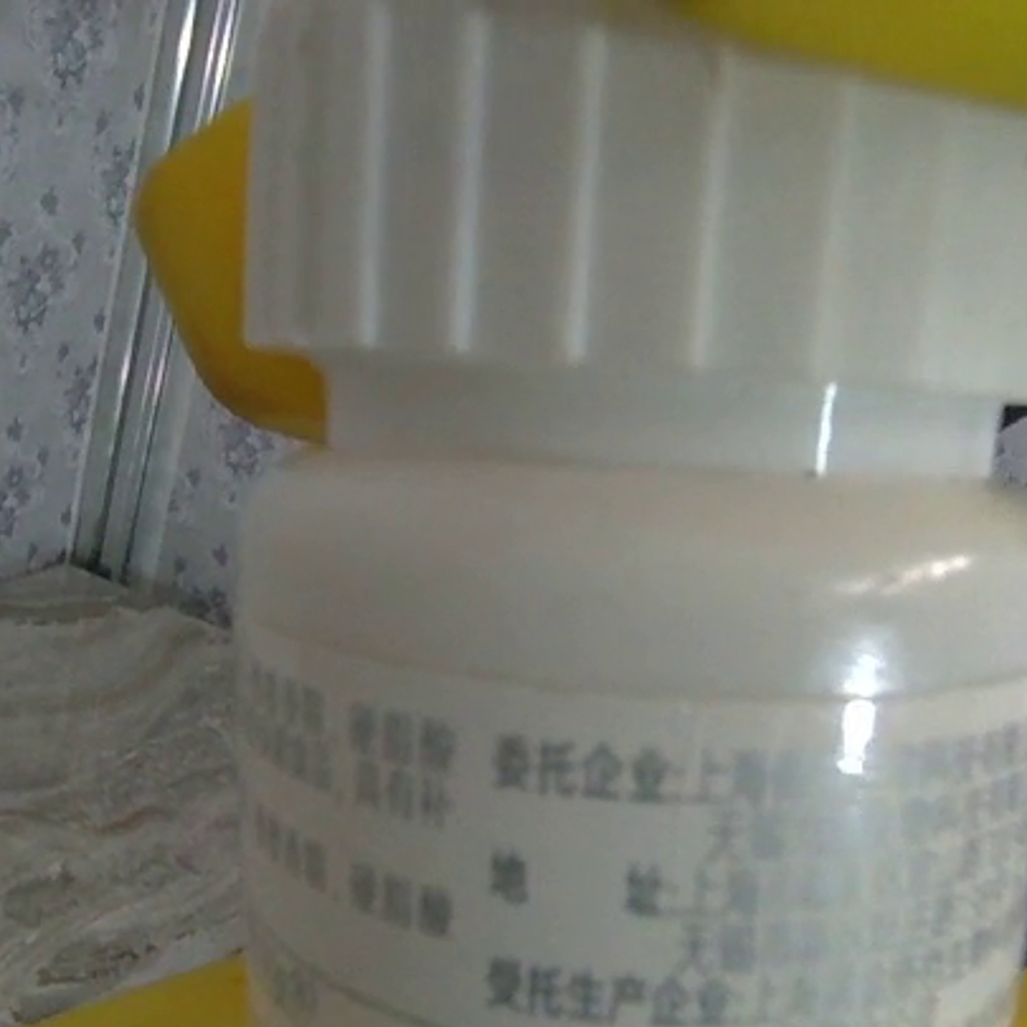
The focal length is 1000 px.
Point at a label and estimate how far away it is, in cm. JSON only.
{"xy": [604, 957], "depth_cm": 4.6}
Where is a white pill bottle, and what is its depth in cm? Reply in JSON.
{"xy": [655, 622], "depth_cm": 4.4}
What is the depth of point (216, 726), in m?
0.510
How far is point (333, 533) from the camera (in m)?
0.049
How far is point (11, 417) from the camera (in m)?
0.566
